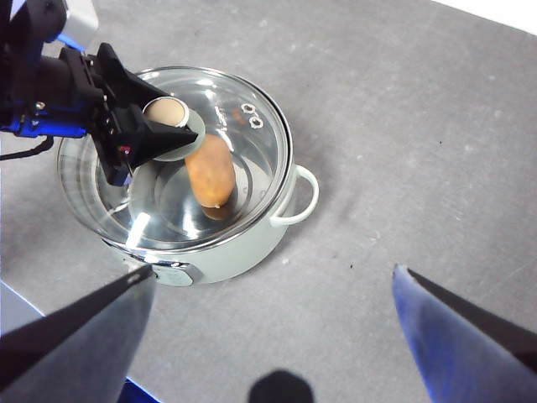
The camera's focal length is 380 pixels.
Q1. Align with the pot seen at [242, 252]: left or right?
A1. left

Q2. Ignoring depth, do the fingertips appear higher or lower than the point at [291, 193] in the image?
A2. lower

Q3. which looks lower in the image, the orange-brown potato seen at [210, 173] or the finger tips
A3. the finger tips

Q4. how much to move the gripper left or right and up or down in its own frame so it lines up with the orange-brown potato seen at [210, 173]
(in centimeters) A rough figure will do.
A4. left 7 centimeters; down 6 centimeters

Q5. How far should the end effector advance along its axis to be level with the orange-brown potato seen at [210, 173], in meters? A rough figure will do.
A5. about 0.30 meters

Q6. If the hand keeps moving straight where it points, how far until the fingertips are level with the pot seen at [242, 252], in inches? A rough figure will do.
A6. about 10 inches

